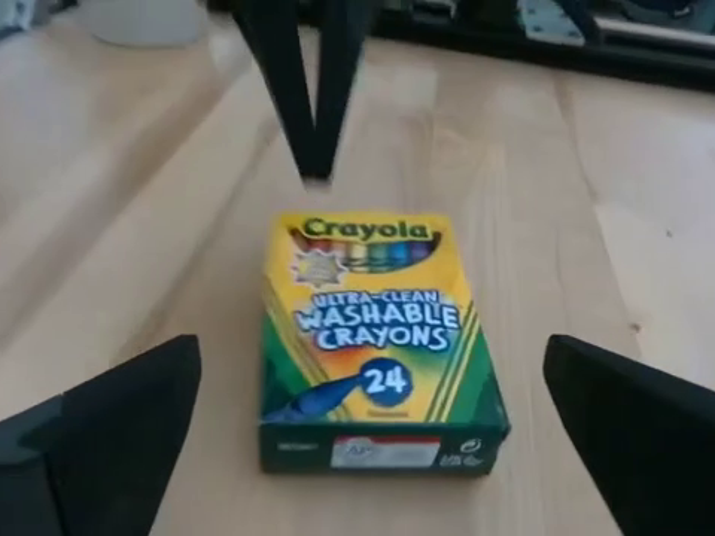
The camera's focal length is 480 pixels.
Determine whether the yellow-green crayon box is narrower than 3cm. No
